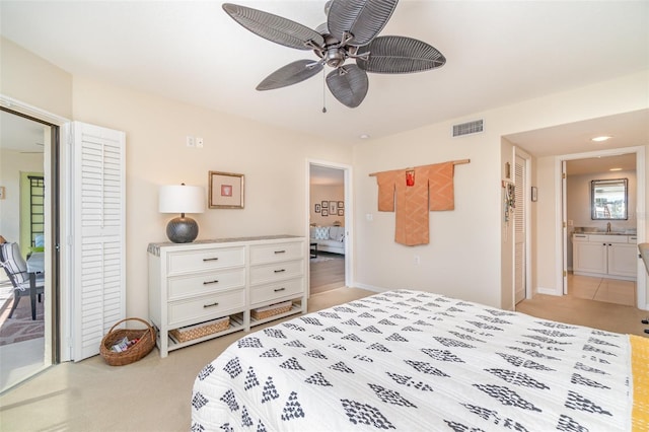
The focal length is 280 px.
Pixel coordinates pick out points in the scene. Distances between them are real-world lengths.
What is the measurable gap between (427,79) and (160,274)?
9.53 feet

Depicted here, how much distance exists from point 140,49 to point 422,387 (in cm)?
270

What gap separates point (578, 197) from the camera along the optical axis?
20.0ft

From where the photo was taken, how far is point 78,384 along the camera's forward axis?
6.66 ft

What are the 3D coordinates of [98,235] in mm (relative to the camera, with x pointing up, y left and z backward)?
(-171, 1955, -2418)

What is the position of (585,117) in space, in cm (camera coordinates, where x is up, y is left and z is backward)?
(95, -252, -269)

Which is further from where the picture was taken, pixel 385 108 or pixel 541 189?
pixel 541 189

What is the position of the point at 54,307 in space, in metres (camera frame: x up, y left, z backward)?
(-0.77, 2.27, -2.35)

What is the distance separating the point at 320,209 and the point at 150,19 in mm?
8606

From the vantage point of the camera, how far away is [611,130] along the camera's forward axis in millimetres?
3000

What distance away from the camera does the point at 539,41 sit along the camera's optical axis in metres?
1.95

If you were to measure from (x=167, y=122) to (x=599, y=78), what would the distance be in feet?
13.6

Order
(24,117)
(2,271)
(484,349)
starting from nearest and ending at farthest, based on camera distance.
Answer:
(484,349), (24,117), (2,271)

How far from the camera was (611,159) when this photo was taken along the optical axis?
4.64 meters

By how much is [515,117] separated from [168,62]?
347cm

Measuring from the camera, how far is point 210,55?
6.92 feet

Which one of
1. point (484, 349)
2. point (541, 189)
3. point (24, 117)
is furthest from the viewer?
point (541, 189)

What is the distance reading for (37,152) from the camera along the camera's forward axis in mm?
2465

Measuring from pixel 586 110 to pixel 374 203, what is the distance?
8.67 feet

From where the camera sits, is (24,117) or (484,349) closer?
(484,349)

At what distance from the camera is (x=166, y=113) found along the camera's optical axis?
9.54ft

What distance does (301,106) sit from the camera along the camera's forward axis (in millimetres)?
3119

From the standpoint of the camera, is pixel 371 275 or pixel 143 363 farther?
pixel 371 275
